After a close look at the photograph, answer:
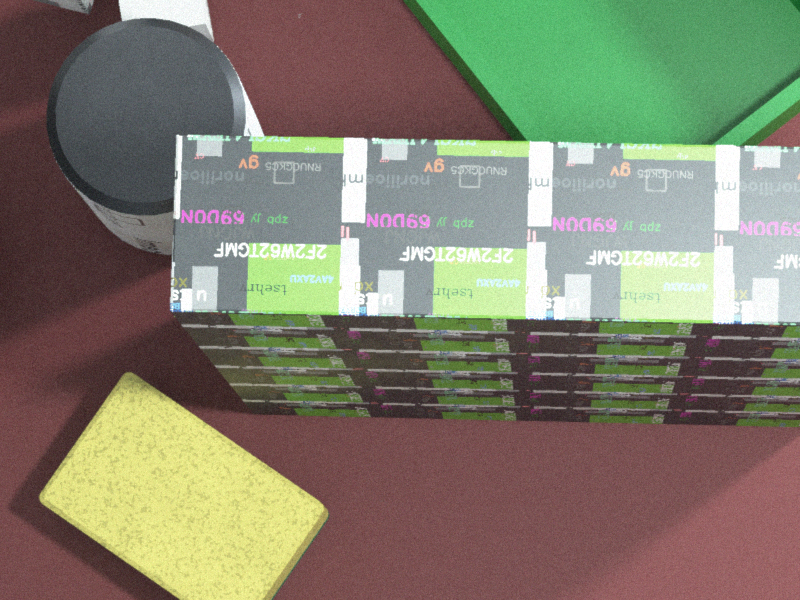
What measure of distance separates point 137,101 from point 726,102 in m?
0.247

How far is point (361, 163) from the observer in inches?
43.76

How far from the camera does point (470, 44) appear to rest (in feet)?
4.591

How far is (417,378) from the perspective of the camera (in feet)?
4.191

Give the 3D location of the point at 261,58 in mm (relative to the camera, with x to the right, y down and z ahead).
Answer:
(-55, -96, 1442)

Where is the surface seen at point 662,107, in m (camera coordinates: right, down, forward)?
(0.104, -0.076, 1.430)

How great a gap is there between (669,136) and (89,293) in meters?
0.238

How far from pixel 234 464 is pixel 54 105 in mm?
157

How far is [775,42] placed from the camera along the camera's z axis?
1.431m

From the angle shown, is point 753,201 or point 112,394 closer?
point 753,201

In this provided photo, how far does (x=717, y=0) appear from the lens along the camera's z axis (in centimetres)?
143.5

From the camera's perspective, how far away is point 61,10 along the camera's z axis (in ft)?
4.752

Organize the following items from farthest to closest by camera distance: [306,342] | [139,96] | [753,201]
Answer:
[139,96] → [306,342] → [753,201]

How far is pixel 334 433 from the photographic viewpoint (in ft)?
4.663

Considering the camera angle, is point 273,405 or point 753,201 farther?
point 273,405

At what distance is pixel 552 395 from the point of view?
1322 mm

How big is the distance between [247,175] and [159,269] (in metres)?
0.325
